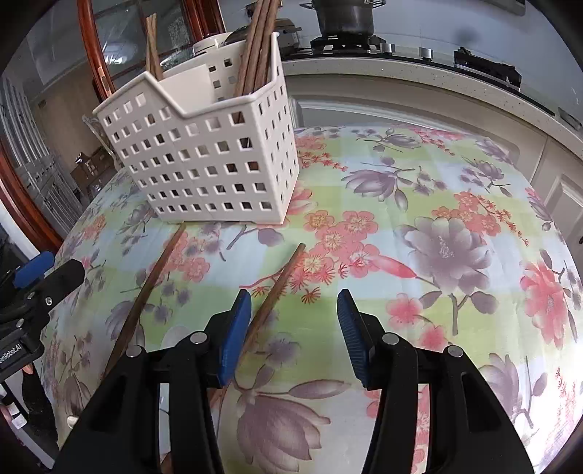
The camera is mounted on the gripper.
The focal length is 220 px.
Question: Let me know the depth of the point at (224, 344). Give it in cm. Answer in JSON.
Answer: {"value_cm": 7.7}

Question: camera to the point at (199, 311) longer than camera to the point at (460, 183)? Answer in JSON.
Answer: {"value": false}

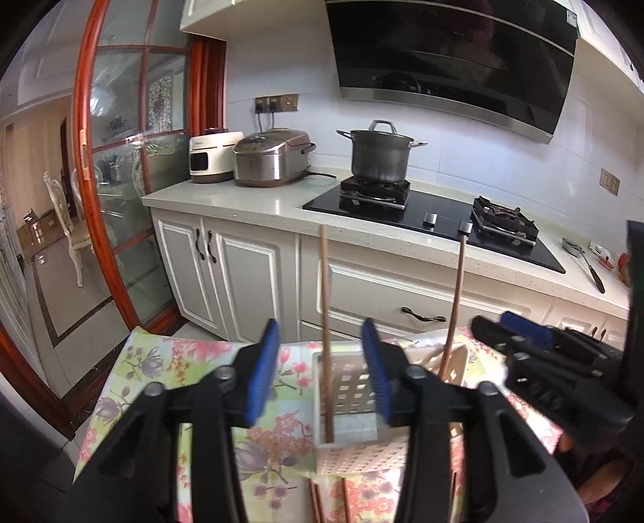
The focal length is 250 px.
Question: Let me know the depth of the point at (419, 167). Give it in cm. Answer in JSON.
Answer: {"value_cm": 95.4}

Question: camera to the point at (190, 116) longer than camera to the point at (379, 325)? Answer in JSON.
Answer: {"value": true}

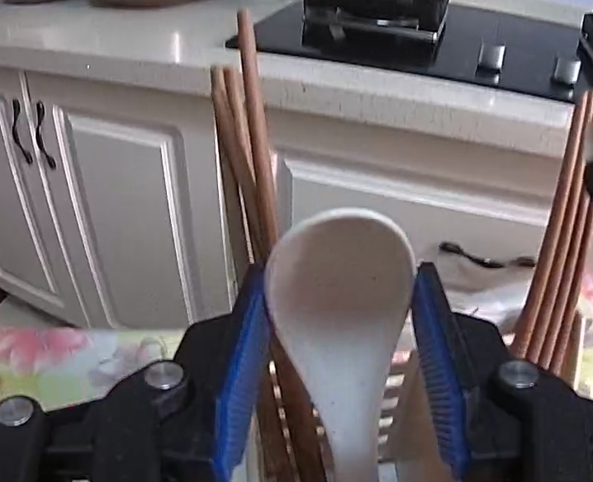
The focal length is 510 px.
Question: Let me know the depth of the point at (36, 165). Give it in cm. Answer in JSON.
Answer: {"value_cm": 84.4}

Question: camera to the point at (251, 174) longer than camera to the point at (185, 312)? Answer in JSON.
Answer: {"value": false}

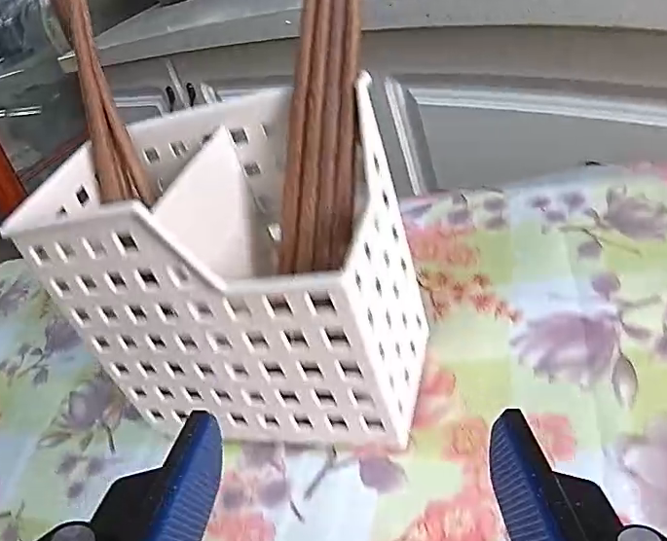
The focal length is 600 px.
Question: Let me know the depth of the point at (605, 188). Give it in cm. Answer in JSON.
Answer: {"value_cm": 37.3}

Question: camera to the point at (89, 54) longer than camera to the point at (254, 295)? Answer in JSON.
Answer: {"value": true}

